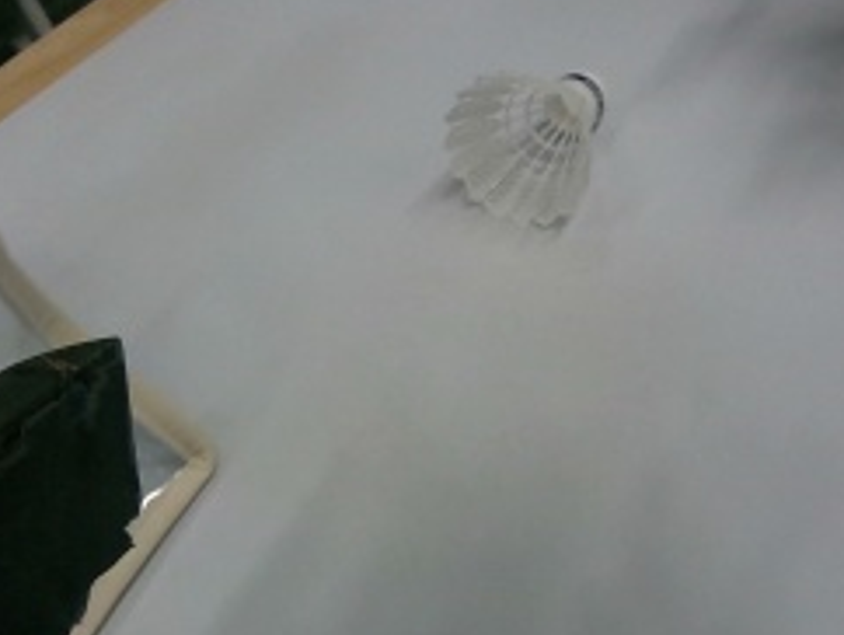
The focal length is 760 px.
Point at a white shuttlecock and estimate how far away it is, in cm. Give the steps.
Location: (524, 120)
Opposite edges: (524, 78), (524, 221)
Size in pixels = 221 - 78 = 143 px
Actual size ≈ 6.3 cm
Distance from the camera = focal length * actual size / size in pixels = 760 * 6.3 / 143 = 33.5 cm
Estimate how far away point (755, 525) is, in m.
0.227
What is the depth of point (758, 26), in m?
0.381
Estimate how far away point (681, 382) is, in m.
0.261
